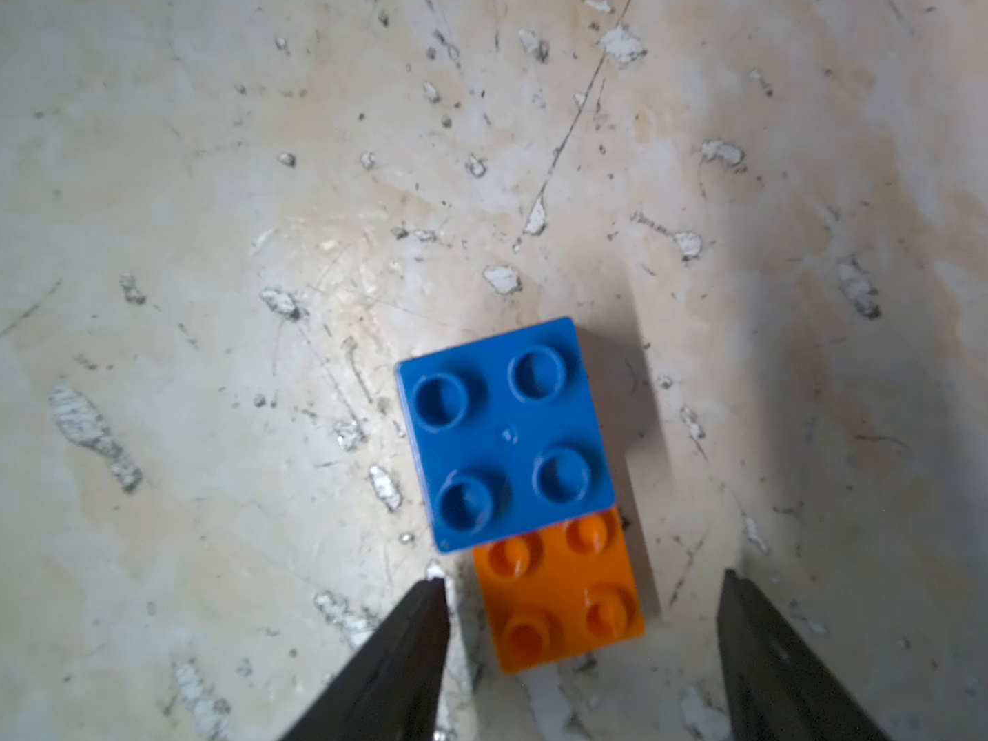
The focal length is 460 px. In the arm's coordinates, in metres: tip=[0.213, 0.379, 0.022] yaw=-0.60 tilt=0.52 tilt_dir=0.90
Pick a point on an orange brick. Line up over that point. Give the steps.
Orange brick: pixel (563, 597)
Spot straight below the gripper: (567, 608)
Error right in the image ≈ -0.001 m
Error up in the image ≈ 0.003 m
Image right, in the arm's axes = (cos(yaw), sin(yaw)) = (cos(-0.60), sin(-0.60)) = (0.825, -0.565)
Image up, in the arm's axes = (-sin(yaw), cos(yaw)) = (0.565, 0.825)
Move = error right · image right + error up · image up = -0.001 · (0.825, -0.565) + 0.003 · (0.565, 0.825) = (0.001, 0.003) m
New position = tip + move = (0.213, 0.379) + (0.001, 0.003) = (0.214, 0.382) m
Distance to move = √(0.001² + 0.003²) = 0.003 m
Lined up before the move (within 0.02 m)? 0.003 < 0.02, so yes
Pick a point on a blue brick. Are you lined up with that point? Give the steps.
Blue brick: pixel (506, 432)
Spot straight below the gripper: (567, 608)
Error right in the image ≈ -0.012 m
Error up in the image ≈ 0.034 m
Image right, in the arm's axes = (cos(yaw), sin(yaw)) = (cos(-0.60), sin(-0.60)) = (0.825, -0.565)
Image up, in the arm's axes = (-sin(yaw), cos(yaw)) = (0.565, 0.825)
Move = error right · image right + error up · image up = -0.012 · (0.825, -0.565) + 0.034 · (0.565, 0.825) = (0.009, 0.035) m
New position = tip + move = (0.213, 0.379) + (0.009, 0.035) = (0.222, 0.414) m
Distance to move = √(0.009² + 0.035²) = 0.036 m
Lined up (within 0.02 m)? 0.036 ≥ 0.02, so no
